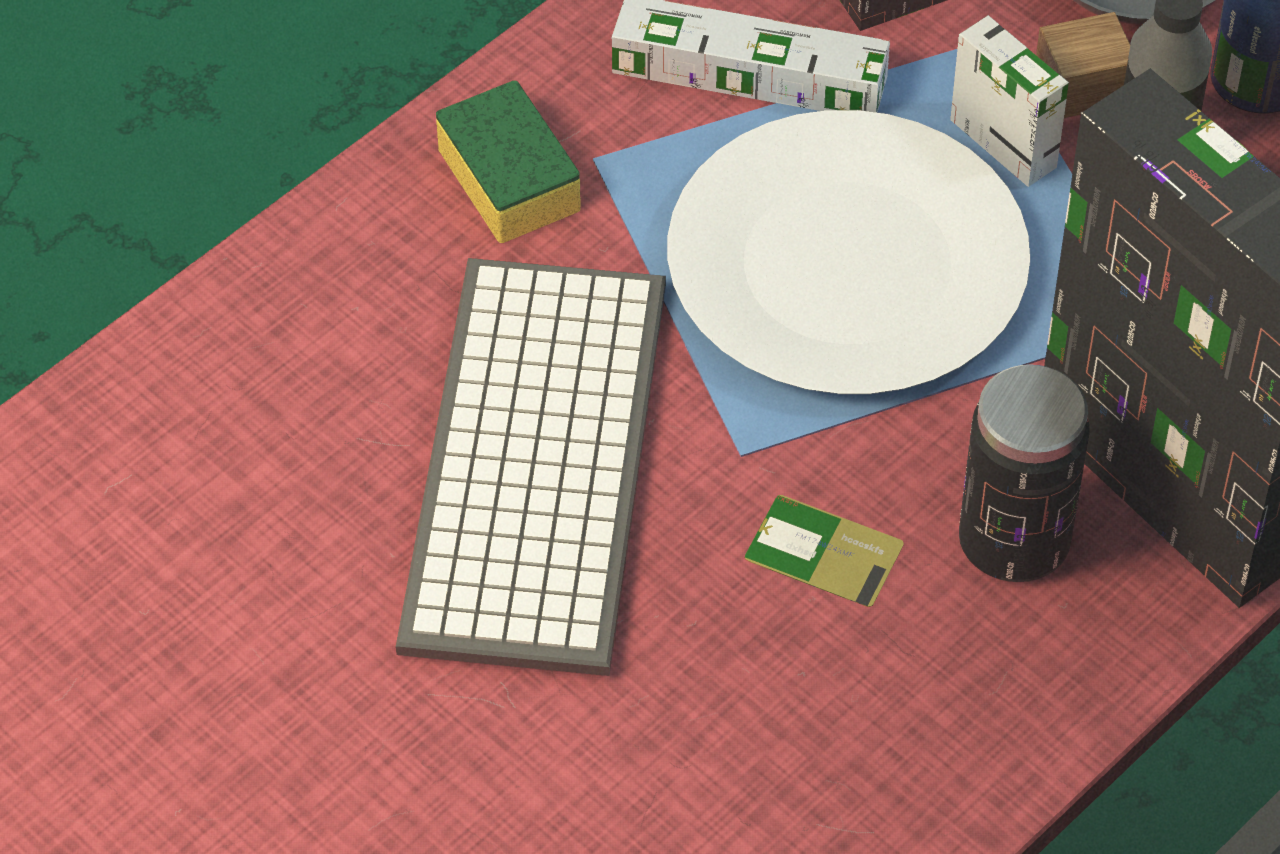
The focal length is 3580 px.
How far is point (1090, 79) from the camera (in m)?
2.392
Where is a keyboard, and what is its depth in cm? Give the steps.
Position in the image: (534, 468)
Edge pixels: (432, 451), (637, 480)
Size in the image = sqrt((637 - 432)^2 + (480 - 451)^2) = 207 px
Actual size ≈ 13.1 cm
Depth = focal length * actual size / size in the image = 3580 * 13.1 / 207 = 226.6 cm
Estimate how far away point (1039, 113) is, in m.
2.321
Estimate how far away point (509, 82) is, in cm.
238.7
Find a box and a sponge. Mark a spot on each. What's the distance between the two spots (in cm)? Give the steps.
Box: at (749, 56), depth ≈ 240.0 cm
Sponge: at (508, 161), depth ≈ 234.7 cm
Gap across the image ≈ 17.6 cm
Depth gap = 240.0 - 234.7 = 5.3 cm
Straight-line distance = sqrt(gap across the image^2 + depth gap^2) = sqrt(17.6^2 + 5.3^2) = 18.4 cm
